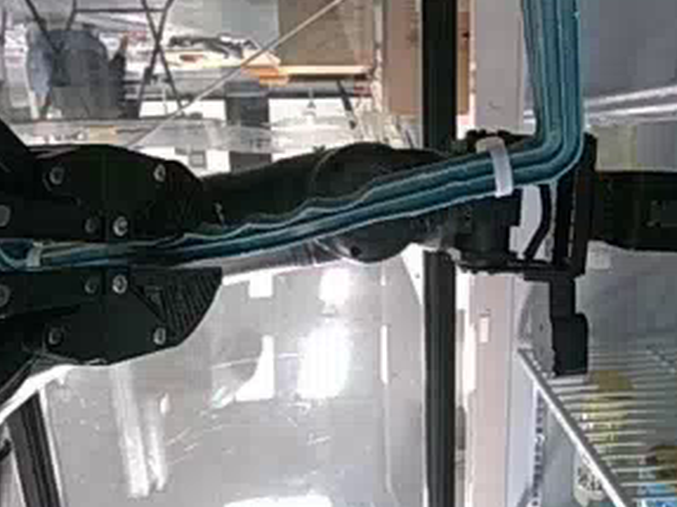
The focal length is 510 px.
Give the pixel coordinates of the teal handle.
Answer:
(355, 208)

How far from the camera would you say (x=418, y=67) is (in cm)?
59.8

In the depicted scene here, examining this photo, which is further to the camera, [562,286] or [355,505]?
[355,505]

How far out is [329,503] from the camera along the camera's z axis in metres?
0.726

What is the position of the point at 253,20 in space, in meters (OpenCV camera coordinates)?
(-0.098, -0.274, 0.609)

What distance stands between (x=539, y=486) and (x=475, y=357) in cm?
21.6

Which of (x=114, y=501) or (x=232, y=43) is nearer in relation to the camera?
(x=232, y=43)

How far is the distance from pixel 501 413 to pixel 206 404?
39.5 cm

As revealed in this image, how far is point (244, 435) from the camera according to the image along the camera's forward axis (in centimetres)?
71.0

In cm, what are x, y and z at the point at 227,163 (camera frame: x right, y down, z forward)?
(-13.4, -11.0, 64.2)

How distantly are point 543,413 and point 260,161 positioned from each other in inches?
19.32

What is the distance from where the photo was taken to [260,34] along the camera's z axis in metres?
0.612

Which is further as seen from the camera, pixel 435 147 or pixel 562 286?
pixel 435 147

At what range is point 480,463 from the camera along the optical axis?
0.680 metres

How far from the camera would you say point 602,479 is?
376mm

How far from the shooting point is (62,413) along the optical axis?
0.708m

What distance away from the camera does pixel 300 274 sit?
2.180ft

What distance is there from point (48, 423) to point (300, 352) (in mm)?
345
